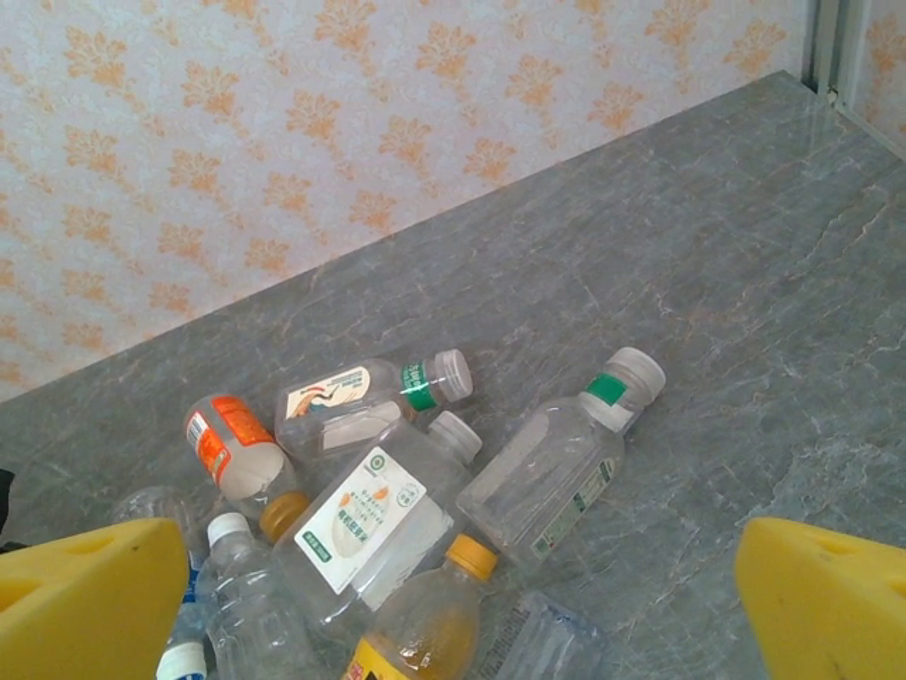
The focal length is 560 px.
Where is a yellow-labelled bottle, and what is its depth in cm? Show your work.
Pixel: (422, 636)
Endpoints: (388, 599), (476, 643)
Span in pixels = √((476 - 388)² + (643 - 599)²) = 98 px
Real span ≈ 5.8 cm
Distance from the camera = focal length × real span / span in pixels = 560 × 5.8 / 98 = 33.1 cm
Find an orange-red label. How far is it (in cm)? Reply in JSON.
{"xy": [234, 411], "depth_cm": 48.9}
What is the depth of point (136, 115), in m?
0.524
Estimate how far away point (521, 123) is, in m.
0.578
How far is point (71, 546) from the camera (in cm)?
7.9
